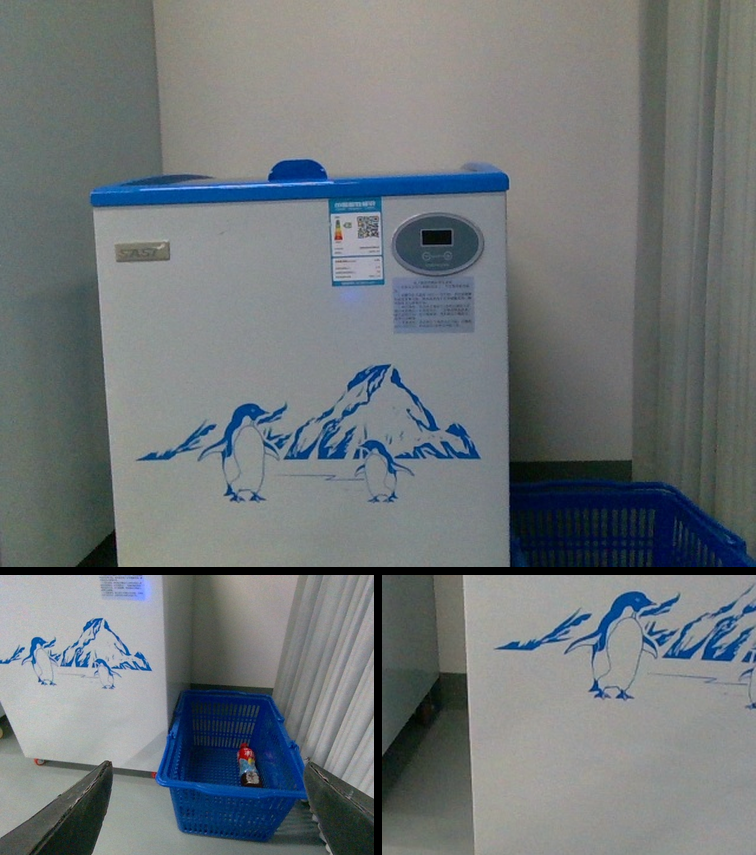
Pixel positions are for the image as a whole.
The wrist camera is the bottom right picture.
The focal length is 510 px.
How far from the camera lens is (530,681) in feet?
1.99

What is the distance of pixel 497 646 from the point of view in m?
0.59

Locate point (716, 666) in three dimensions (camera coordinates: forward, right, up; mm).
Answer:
(584, 162, 53)

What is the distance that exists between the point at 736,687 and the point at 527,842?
0.35 meters

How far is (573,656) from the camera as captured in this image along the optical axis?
589mm

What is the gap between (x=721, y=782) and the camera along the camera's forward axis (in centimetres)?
65.0

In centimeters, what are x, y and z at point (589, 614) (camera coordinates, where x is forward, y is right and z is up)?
(56.8, 2.1, 10.8)

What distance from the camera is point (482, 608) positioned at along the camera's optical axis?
1.874 feet

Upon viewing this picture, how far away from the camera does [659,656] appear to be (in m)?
0.58

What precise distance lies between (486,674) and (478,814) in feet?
0.72

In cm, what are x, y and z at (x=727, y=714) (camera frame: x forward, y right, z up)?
(60.8, 18.3, -0.1)

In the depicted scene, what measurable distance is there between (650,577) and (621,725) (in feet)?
0.57

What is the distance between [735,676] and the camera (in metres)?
0.59

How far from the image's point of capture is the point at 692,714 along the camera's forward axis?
61.2cm

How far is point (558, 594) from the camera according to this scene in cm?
56.1
